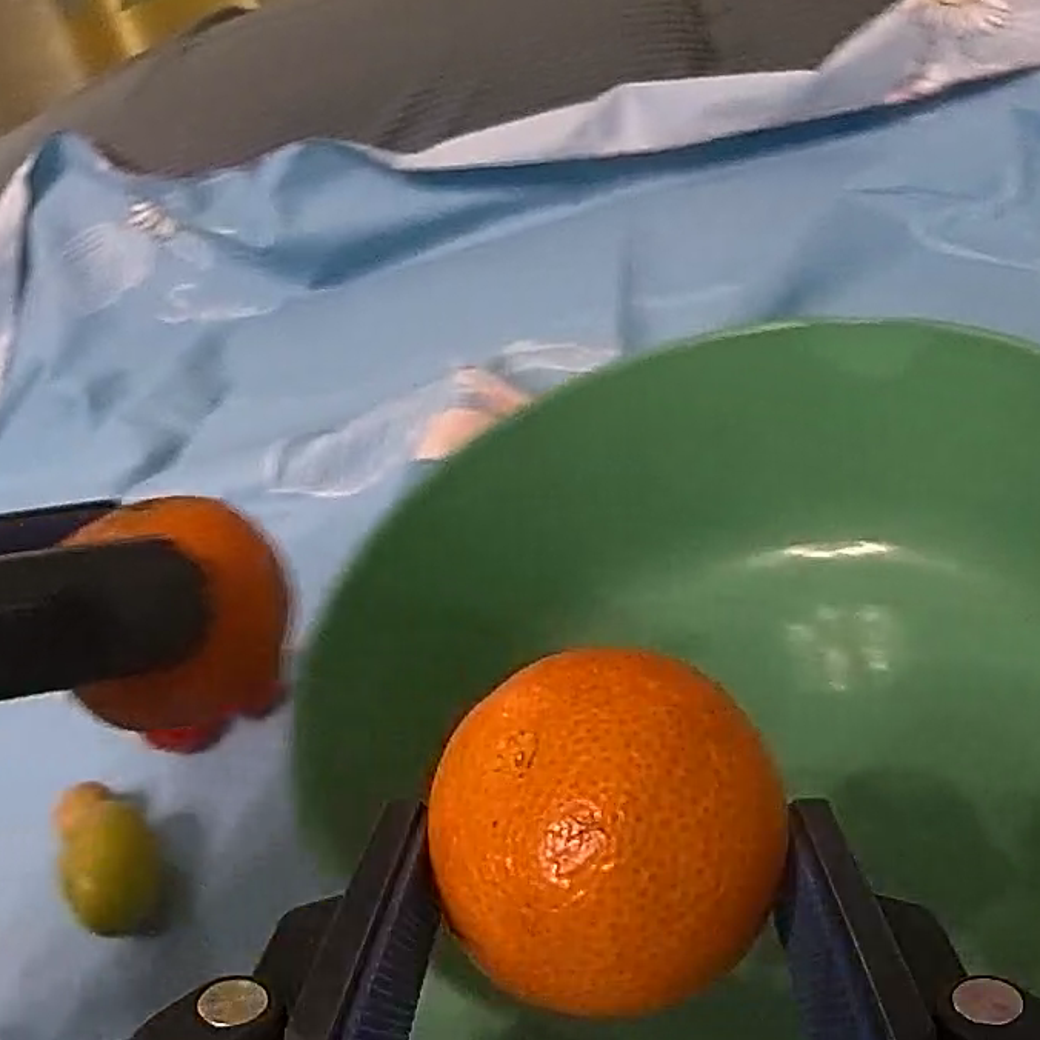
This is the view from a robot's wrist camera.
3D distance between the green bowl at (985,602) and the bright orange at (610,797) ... 18.5 cm
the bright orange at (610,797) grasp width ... 4.0 cm
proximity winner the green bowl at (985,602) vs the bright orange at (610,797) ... The bright orange
